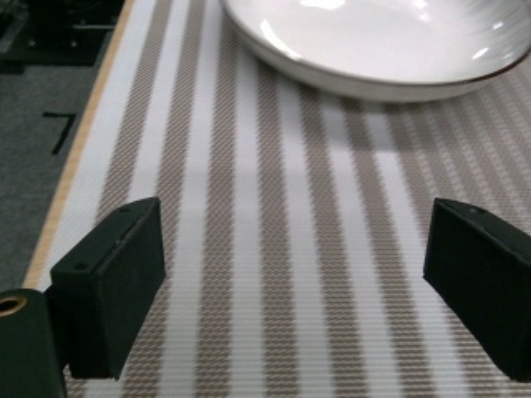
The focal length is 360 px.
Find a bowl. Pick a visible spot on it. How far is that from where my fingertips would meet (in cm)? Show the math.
Where the fingertips would meet: at (294, 223), depth ≈ 11.4 cm
Bowl: at (377, 50), depth ≈ 21.9 cm
Ahead = object depth - fingertip depth = 21.9 - 11.4 = 10.5 cm
Right of the fingertips ≈ 6.0 cm
Down from the fingertips ≈ -9.8 cm
Straight-line distance = sqrt(ahead^2 + right^2 + down^2) = sqrt(10.5^2 + 6.0^2 + (-9.8)^2) = 15.6 cm
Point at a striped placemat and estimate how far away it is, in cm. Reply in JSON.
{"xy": [296, 174], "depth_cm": 16.6}
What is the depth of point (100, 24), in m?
1.309
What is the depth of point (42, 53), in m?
1.202
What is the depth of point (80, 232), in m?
0.143
